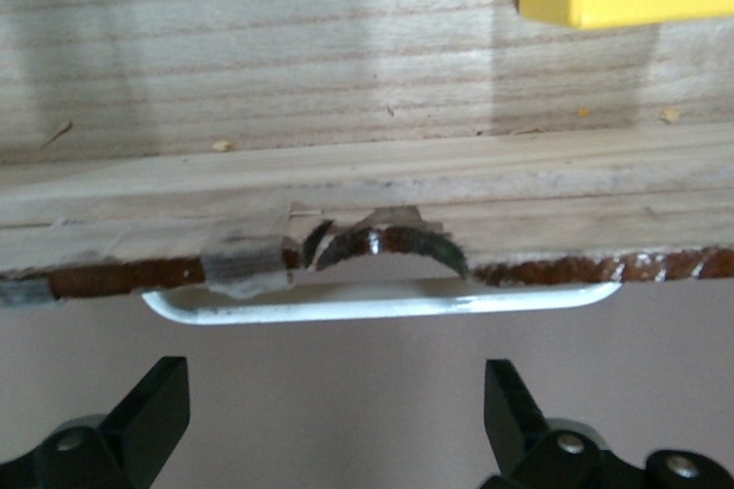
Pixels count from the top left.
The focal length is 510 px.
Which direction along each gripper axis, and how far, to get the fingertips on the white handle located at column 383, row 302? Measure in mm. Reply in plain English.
It needs 17 mm to the right, 10 mm up and 59 mm forward.
